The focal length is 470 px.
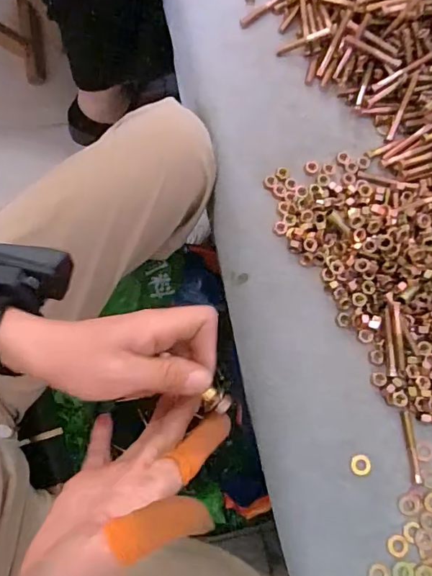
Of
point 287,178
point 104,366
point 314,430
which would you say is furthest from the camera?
point 287,178

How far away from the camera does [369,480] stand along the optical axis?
390 millimetres

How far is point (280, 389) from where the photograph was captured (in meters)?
0.405

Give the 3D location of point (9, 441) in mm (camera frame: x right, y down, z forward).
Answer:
(-191, 143, 405)

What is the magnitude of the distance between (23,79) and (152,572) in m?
0.888

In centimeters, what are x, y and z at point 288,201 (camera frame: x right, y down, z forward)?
(6.2, -7.6, 44.1)

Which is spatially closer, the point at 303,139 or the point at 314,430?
the point at 314,430

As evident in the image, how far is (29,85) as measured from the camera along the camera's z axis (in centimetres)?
91.4

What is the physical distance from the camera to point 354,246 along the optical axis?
0.430 metres

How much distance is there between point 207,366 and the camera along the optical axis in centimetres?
28.9

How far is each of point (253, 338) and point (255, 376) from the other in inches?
1.34

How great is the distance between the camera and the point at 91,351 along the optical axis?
269mm

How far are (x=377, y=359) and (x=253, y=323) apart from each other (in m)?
0.108

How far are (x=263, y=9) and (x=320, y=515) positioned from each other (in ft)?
1.564

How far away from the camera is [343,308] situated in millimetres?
425

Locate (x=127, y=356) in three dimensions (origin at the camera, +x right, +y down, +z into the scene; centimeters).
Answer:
(-5.4, 4.1, 27.2)

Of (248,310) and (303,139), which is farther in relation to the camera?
(303,139)

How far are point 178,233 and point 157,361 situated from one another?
0.219 meters

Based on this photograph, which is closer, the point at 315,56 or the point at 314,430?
the point at 314,430

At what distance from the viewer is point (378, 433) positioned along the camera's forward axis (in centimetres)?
40.0

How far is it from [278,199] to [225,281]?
0.089 m

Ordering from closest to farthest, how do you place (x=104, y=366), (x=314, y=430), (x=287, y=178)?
(x=104, y=366) < (x=314, y=430) < (x=287, y=178)

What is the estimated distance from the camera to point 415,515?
0.389 m
